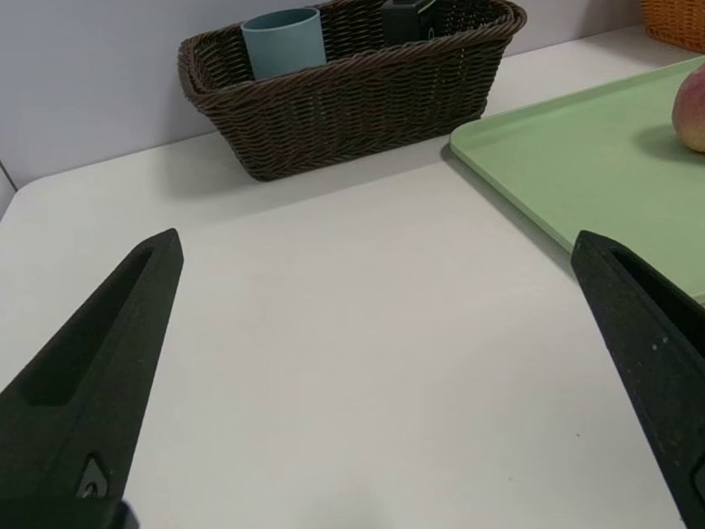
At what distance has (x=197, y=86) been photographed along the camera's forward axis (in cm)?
42.9

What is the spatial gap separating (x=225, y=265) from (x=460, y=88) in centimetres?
25.7

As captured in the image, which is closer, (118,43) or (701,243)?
(701,243)

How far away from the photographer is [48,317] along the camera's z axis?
15.04 inches

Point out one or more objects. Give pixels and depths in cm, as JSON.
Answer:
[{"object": "dark brown woven wicker basket", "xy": [354, 99], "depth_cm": 44.6}, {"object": "black pump bottle", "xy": [408, 16], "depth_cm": 46.2}, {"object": "grey-blue cylindrical cup", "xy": [285, 44], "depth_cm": 44.8}]

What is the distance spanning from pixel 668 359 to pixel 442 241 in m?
0.293

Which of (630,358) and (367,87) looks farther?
(367,87)

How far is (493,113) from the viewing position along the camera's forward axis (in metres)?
0.532

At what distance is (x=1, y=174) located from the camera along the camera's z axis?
0.563m

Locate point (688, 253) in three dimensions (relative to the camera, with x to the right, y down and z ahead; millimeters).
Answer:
(204, -7, 325)

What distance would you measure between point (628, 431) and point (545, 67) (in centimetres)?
48.0

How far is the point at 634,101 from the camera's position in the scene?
1.617 feet

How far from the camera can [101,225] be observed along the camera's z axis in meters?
0.478

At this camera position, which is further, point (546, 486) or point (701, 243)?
point (701, 243)

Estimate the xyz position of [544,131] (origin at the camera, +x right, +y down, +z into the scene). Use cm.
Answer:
(17.0, -11.9, 47.6)

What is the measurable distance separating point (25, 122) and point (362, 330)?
1.538 ft

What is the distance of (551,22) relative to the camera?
644mm

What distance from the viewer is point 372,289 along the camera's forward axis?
1.150 feet
